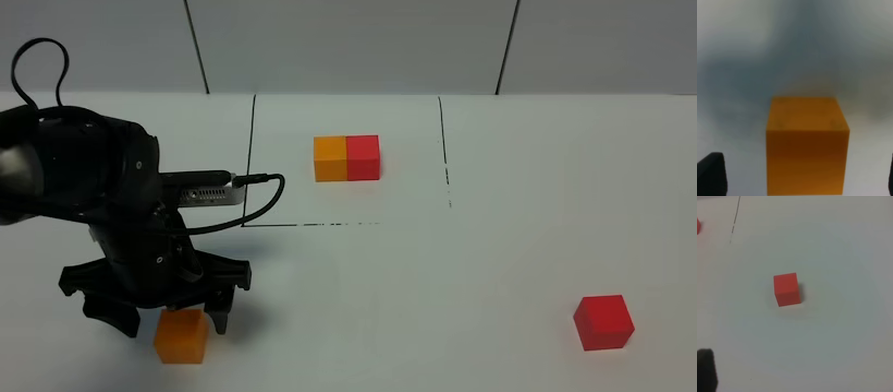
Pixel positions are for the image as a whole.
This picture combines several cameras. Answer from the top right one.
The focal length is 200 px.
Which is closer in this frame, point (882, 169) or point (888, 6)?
point (888, 6)

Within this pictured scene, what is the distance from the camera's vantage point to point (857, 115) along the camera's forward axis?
0.16m

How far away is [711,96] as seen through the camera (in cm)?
14.9

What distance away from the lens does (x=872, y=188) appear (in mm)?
188

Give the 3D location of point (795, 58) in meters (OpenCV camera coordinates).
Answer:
(0.001, -0.027, 0.134)

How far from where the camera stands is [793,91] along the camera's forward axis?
0.15m

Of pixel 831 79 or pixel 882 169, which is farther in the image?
pixel 882 169

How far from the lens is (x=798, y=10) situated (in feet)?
0.40

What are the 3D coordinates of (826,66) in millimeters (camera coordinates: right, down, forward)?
(22, -22, 137)

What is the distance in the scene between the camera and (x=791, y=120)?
11.7 cm

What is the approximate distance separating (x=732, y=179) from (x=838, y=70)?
13.1cm

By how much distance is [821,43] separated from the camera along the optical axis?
0.424ft

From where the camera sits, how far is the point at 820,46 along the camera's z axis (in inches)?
5.12

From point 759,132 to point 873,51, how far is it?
0.10 m

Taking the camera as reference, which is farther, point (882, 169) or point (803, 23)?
point (882, 169)

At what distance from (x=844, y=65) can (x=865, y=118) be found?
0.05 metres

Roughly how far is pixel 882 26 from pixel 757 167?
0.15 meters
